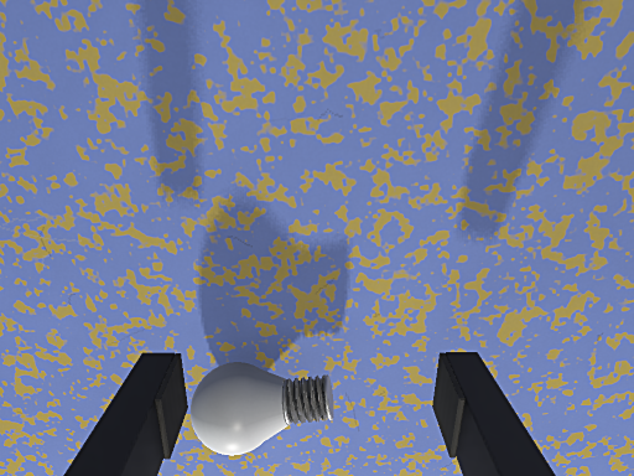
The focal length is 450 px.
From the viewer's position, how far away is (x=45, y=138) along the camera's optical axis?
0.345ft

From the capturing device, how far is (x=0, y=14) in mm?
95

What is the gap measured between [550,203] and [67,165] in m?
0.117

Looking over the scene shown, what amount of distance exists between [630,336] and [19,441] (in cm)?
19.0

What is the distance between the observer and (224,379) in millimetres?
114

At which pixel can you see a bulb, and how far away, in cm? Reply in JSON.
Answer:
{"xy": [254, 405], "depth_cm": 11.2}

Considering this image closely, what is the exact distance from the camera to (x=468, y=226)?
0.361 ft

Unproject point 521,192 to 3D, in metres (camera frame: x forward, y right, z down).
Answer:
(0.106, 0.049, -0.011)

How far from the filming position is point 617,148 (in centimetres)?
10.1

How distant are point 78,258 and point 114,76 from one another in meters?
0.049

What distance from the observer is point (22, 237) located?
0.381ft

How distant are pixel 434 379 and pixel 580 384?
4.2 centimetres

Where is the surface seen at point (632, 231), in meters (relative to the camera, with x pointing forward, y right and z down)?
(0.109, 0.077, -0.002)

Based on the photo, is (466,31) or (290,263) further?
(290,263)

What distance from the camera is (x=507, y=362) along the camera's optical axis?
0.414ft

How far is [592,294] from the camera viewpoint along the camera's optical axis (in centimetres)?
11.6

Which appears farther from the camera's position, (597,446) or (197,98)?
(597,446)
